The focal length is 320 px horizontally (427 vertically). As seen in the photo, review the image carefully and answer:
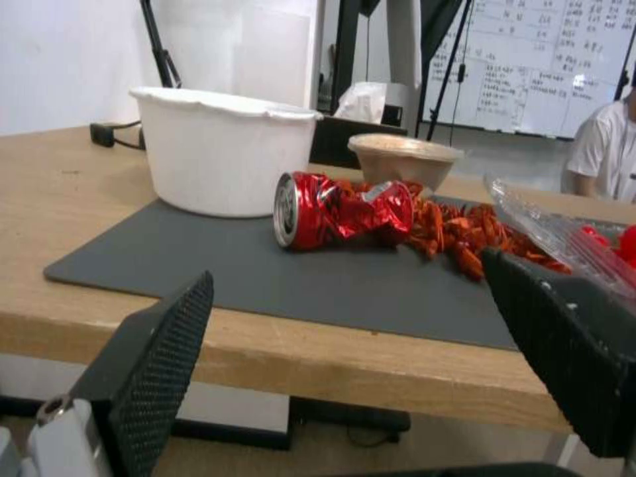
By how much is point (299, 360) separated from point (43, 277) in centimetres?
18.4

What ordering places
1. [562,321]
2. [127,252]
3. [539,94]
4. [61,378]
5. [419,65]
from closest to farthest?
[562,321] < [127,252] < [61,378] < [419,65] < [539,94]

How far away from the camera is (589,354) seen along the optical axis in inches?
2.80

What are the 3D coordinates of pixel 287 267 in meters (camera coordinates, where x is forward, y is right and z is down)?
(0.266, -0.024, 0.016)

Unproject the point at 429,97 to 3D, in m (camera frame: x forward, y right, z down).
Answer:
(2.408, 0.840, -0.807)

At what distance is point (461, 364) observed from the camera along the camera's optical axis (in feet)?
0.627

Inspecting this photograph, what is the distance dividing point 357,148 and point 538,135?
8.753ft

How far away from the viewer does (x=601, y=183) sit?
163.7cm

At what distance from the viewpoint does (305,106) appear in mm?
754

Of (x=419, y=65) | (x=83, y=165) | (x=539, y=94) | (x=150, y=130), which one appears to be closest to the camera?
(x=150, y=130)

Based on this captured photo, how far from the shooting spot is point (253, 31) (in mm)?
689

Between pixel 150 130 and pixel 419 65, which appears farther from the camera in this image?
pixel 419 65

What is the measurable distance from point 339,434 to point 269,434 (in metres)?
0.271

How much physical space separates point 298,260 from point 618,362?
22.8 centimetres

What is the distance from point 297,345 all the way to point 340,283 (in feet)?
0.255

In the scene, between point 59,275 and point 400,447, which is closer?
point 59,275

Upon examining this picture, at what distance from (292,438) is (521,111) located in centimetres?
242.8

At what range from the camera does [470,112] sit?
2436mm

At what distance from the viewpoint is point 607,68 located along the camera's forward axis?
231.8 cm

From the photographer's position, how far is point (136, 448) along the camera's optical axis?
0.074m

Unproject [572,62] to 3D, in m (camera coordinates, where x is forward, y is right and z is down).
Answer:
(2.314, 1.852, -0.973)

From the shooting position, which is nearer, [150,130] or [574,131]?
[150,130]

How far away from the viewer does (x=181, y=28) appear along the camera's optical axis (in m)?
0.729
